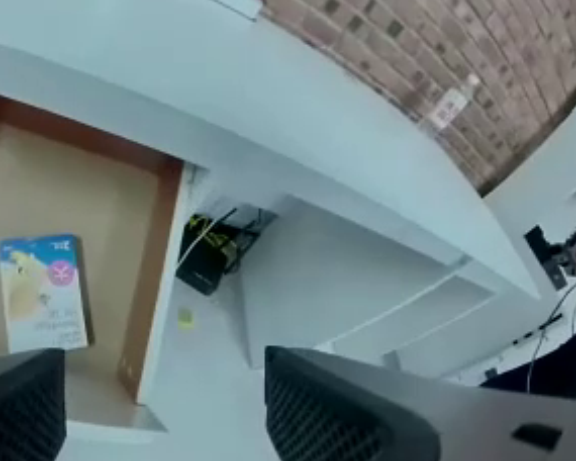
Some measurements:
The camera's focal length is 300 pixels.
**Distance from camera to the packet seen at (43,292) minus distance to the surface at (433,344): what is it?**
-130 centimetres

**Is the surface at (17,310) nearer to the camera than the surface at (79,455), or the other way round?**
the surface at (17,310)

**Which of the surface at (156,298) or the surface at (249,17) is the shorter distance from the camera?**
the surface at (156,298)

